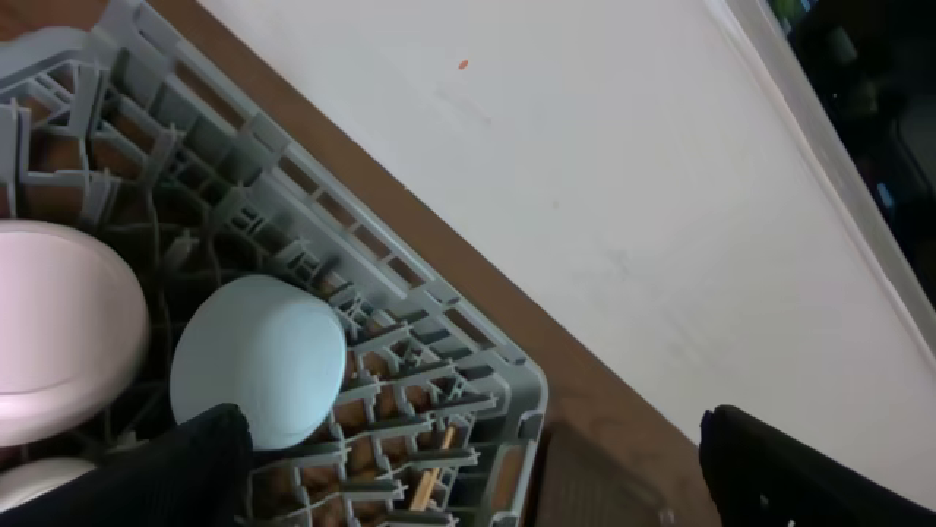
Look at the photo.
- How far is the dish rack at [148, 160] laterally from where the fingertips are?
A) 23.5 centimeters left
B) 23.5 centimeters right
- A
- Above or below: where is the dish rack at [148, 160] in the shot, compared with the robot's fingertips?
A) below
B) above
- B
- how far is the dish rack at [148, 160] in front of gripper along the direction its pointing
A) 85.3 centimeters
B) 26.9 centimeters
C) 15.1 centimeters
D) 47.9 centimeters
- B
